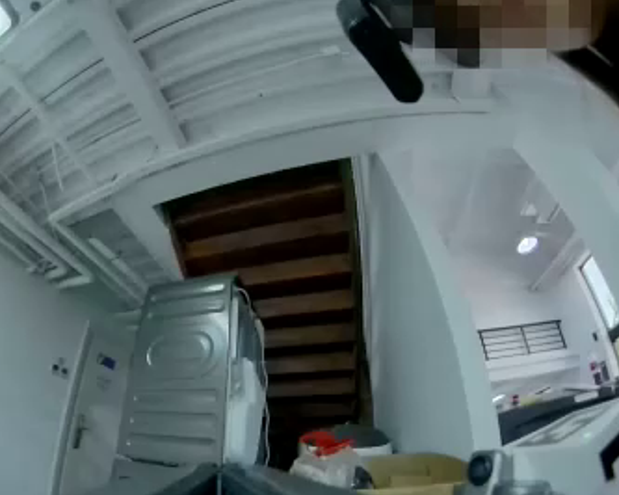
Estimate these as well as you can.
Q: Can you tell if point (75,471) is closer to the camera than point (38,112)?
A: no
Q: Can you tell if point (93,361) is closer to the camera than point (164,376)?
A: no
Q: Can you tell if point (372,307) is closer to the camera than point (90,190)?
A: no
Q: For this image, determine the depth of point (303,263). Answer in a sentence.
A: Relative to the camera, point (303,263) sits at a depth of 6.6 ft.
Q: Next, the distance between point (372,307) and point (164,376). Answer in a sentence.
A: The Euclidean distance from point (372,307) to point (164,376) measures 4.9 ft.
